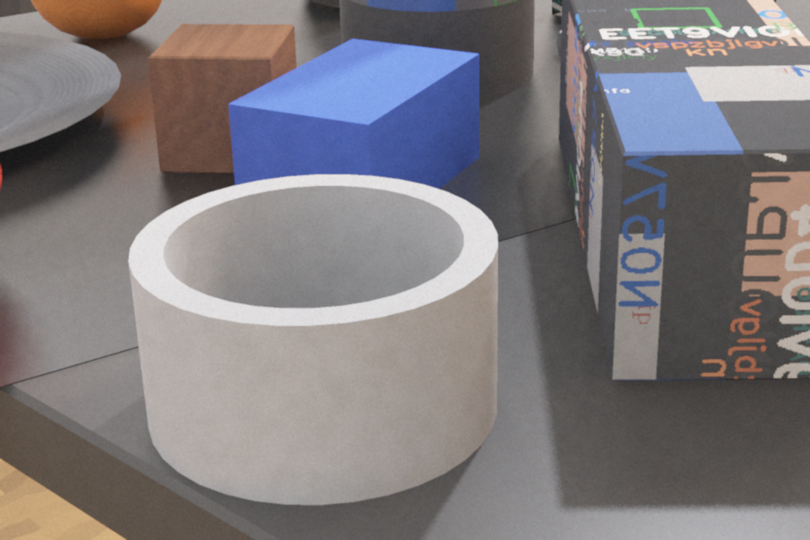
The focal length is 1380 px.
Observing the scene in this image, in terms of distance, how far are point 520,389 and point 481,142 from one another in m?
0.195

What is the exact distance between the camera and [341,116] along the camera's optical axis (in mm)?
458

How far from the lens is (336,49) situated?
20.84 inches

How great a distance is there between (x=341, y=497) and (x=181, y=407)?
0.044 metres

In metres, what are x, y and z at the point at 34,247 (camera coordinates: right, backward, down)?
(-0.126, -0.469, -0.008)

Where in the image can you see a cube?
[207, 87]

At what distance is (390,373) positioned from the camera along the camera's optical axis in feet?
1.045

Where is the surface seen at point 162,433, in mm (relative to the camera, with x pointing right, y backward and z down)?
(-60, -344, 41)

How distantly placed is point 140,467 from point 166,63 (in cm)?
20.7

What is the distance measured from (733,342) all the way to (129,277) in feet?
0.632

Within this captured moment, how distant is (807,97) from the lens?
385 mm

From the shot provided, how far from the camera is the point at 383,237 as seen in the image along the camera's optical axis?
0.387 metres

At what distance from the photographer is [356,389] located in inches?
12.49

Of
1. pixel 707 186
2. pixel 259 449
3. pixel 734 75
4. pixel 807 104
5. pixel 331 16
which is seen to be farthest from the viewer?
pixel 331 16

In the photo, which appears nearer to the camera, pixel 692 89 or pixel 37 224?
pixel 692 89

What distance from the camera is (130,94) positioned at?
62.0 centimetres

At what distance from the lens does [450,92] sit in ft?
1.649

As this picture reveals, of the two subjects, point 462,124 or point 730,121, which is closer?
point 730,121
